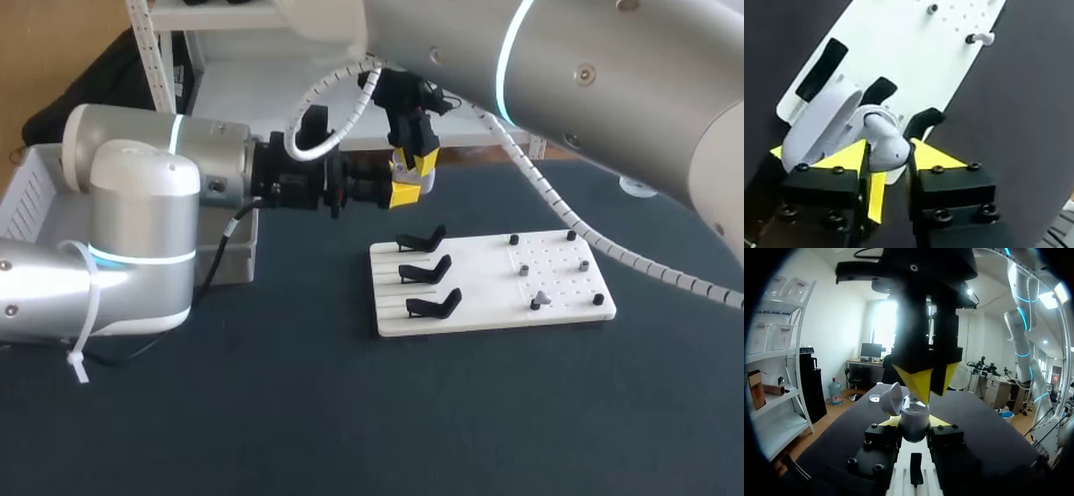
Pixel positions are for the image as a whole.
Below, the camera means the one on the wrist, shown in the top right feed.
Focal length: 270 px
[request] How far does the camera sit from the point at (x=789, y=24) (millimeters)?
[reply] Roughly 253 mm from the viewpoint.
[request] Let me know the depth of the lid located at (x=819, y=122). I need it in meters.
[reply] Looks like 0.10 m.
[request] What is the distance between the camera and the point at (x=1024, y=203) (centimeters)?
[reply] Looks like 38 cm.
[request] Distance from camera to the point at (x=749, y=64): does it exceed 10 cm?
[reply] yes
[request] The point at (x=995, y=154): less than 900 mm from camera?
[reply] yes
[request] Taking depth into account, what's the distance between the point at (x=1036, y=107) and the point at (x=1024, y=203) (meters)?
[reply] ~0.15 m
